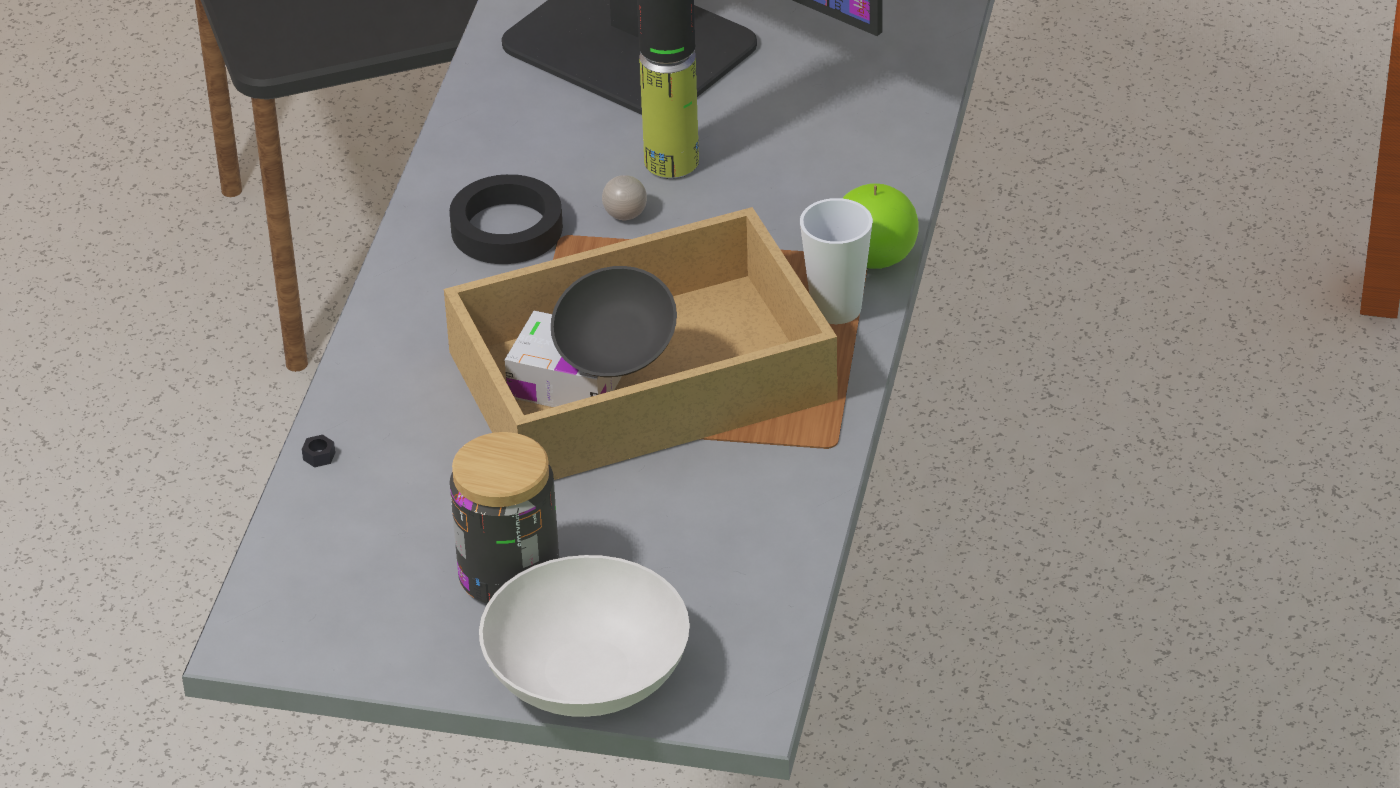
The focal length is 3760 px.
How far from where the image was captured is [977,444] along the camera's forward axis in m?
4.655

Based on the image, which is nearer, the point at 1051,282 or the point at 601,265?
the point at 601,265

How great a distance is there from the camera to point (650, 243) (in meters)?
3.433

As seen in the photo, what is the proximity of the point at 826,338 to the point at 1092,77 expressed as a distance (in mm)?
1982

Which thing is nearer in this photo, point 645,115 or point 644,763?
point 645,115

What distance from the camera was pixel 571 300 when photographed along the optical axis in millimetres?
3358

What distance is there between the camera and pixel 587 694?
10.184 ft

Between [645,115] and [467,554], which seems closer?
[467,554]

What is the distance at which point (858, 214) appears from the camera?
3.423 metres

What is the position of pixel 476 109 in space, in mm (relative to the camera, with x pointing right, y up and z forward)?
(-221, 281, 3716)

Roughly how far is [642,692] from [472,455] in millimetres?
256

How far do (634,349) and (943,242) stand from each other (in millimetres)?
1662

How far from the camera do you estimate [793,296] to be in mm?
3383

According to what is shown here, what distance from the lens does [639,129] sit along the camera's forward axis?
3.685m

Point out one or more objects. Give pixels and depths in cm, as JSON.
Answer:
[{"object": "can", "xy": [669, 117], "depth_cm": 357.1}, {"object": "bowl", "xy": [584, 634], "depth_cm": 315.6}]

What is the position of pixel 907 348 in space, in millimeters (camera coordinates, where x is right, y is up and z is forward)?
(265, 58, 4795)

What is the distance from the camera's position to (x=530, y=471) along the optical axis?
312.3 centimetres

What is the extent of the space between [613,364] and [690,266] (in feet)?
0.566
